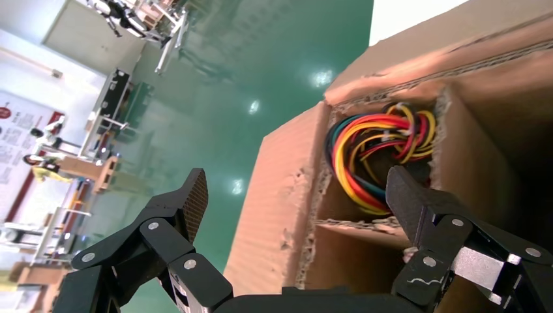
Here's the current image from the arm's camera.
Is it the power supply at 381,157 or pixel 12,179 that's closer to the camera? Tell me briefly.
It's the power supply at 381,157.

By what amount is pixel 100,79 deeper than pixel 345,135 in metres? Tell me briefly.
Depth difference is 6.07 m.

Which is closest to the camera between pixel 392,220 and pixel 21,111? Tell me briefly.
That's pixel 392,220.

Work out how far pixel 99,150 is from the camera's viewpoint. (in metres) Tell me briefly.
Roughly 5.75 m from the viewpoint.

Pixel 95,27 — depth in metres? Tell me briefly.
I'd say 5.95 m.

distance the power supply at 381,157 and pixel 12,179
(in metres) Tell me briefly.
I'd say 7.21 m.

